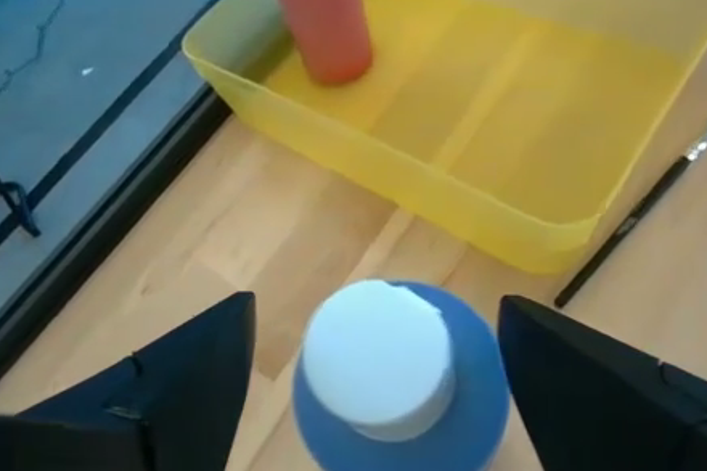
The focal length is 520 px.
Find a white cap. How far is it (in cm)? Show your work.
Pixel: (378, 370)
Opposite edges: (342, 418), (421, 299)
Size in pixels = sqrt((421 - 342)^2 + (418 - 299)^2) = 143 px
True size ≈ 2.6 cm
Distance = focal length * true size / size in pixels = 520 * 2.6 / 143 = 9.5 cm
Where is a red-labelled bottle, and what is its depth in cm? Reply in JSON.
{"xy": [339, 12], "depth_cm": 31.0}
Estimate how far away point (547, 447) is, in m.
0.087
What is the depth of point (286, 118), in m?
0.289
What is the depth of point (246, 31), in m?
0.345
